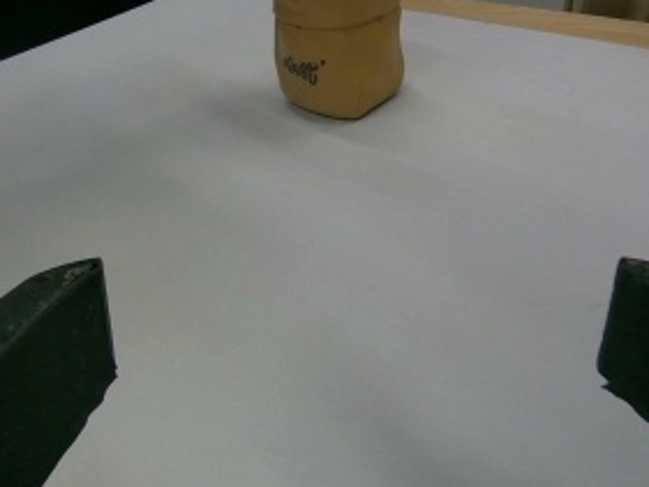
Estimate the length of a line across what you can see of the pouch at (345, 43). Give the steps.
Real size ≈ 7.5 cm
Endpoints: (275, 48), (397, 41)
Size in pixels = √((397 − 275)² + (48 − 41)²) = 122 px
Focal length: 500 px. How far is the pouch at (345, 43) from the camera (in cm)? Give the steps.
Depth = focal length × real size / size in pixels = 500 × 7.5 / 122 = 30.7 cm
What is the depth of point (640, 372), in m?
0.08
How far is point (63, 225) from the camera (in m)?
0.28
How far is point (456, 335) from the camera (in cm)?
18.5
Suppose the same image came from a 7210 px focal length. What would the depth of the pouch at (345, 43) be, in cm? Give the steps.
Depth = focal length × real size / size in pixels = 7210 × 7.5 / 122 = 443.2 cm
